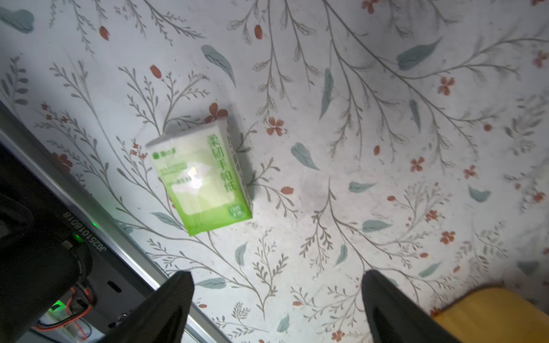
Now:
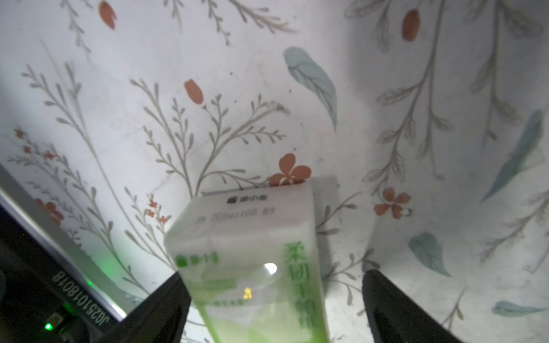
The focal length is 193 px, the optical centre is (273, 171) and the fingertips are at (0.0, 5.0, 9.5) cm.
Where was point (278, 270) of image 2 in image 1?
[207, 153]
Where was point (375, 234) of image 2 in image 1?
[272, 148]
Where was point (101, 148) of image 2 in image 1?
[100, 111]
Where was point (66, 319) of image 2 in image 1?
[74, 245]
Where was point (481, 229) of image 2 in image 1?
[325, 136]
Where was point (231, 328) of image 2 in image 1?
[188, 198]
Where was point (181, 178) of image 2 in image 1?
[153, 125]
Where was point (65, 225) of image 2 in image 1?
[73, 171]
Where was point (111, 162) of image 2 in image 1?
[106, 119]
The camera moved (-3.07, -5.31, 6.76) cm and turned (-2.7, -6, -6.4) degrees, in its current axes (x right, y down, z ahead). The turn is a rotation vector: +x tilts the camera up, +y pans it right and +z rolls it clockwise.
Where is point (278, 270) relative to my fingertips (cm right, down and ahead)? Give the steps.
Same point in image 1: (207, 153)
Lens distortion: small
Corrected for the turn = (207, 153) rotated by (2.7, 6, 6.4) degrees = (231, 138)
Parallax in y = 138 - 270 = -132 px
Pixels from centre = 138 - 171 = -33 px
Depth = (focal length * move down - pixels from centre * move ahead) / parallax = (193 * (-5.31) - (-33) * 6.76) / (-132) = (-1024.83 - (-223.08)) / (-132) = -801.75 / (-132) = 6.1 cm
Right of the camera ~ 0.1 cm
Down from the camera ~ 2.9 cm
Offset = (right, down, depth) - fingertips = (0.1, 2.9, 6.1) - (0.0, 5.0, 9.5) = (0.1, -2.1, -3.4) cm
Between the fingers? no
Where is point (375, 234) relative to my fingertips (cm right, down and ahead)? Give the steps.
Same point in image 1: (272, 148)
Lens distortion: small
Corrected for the turn = (272, 148) rotated by (2.7, 6, 6.4) degrees = (295, 140)
Parallax in y = 140 - 234 = -94 px
Pixels from centre = 140 - 171 = -31 px
Depth = (focal length * move down - pixels from centre * move ahead) / parallax = (193 * (-5.31) - (-31) * 6.76) / (-94) = (-1024.83 - (-209.56)) / (-94) = -815.27 / (-94) = 8.7 cm
Right of the camera = (x - centre x) * depth / focal length = (375 - 273) * 8.7 / 193 = 4.6 cm
Down from the camera = (y - centre y) * depth / focal length = (234 - 171) * 8.7 / 193 = 2.8 cm
Offset = (right, down, depth) - fingertips = (4.6, 2.8, 8.7) - (0.0, 5.0, 9.5) = (4.6, -2.2, -0.8) cm
Between the fingers? no
